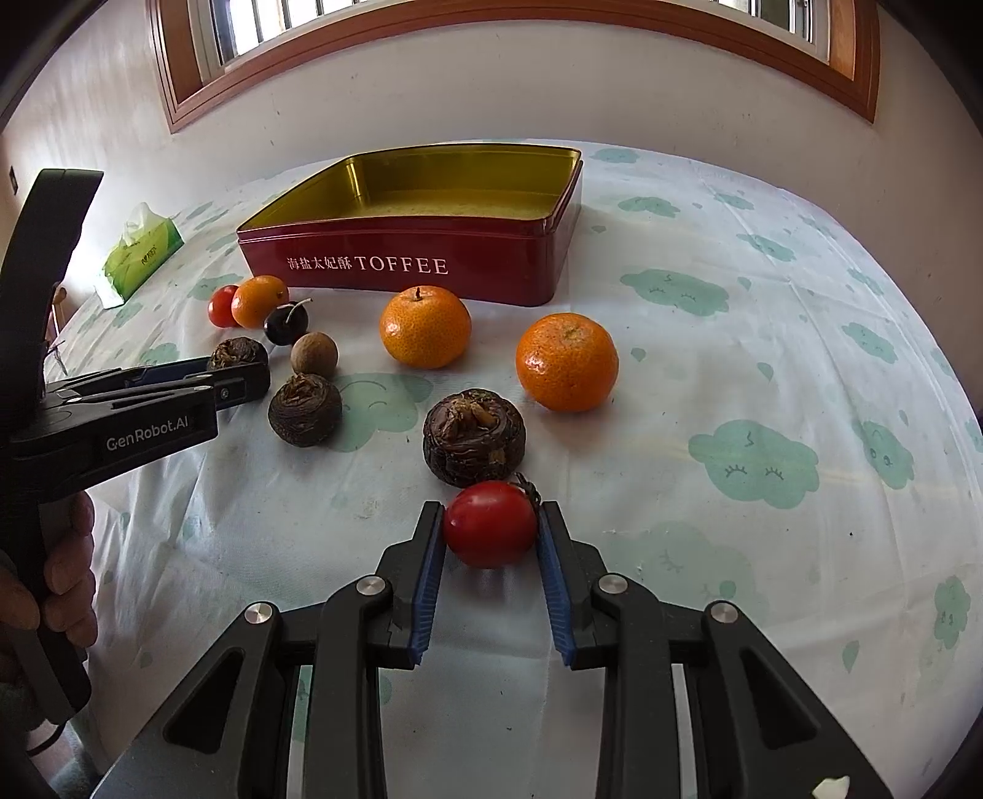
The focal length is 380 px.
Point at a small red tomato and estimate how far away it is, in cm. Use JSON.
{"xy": [489, 523], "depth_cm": 10.5}
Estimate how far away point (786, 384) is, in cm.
15.9
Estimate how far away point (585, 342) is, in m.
0.14
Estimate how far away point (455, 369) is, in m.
0.17
